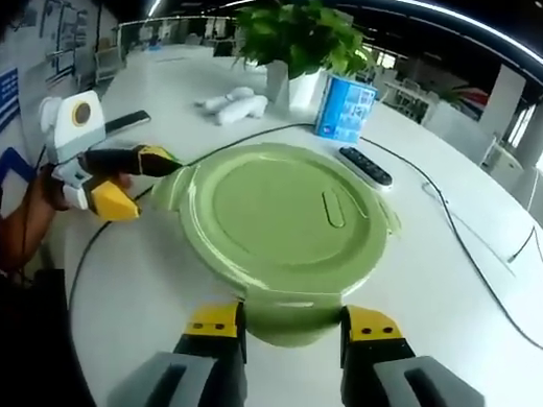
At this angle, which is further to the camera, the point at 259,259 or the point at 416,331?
the point at 416,331

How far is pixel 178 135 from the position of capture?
1.231ft

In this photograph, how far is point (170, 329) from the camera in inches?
5.82

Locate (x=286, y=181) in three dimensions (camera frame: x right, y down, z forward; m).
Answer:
(0.013, -0.020, 0.192)

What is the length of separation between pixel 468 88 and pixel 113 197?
5.762m

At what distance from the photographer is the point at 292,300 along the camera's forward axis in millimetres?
108

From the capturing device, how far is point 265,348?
15.0 cm

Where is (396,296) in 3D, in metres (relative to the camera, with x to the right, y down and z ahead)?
(0.130, 0.101, 0.193)

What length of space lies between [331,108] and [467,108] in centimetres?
524.7

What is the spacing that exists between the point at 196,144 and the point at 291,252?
0.294 meters

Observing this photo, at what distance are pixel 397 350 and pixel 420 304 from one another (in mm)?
181

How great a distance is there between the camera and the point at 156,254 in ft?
0.650

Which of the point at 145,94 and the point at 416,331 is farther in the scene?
the point at 145,94

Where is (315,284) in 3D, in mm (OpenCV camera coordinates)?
(24, 46, 117)

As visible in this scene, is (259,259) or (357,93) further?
(357,93)

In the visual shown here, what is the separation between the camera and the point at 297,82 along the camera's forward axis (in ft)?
1.708

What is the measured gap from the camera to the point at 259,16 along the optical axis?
1.098 feet

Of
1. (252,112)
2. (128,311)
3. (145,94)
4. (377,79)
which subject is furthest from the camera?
(377,79)

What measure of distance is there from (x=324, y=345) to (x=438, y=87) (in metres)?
5.667

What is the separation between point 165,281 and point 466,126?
1538 millimetres

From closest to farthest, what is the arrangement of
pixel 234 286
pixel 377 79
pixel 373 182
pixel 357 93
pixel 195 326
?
1. pixel 195 326
2. pixel 234 286
3. pixel 373 182
4. pixel 357 93
5. pixel 377 79

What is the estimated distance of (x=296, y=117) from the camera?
520mm

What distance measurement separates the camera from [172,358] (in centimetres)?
5.7
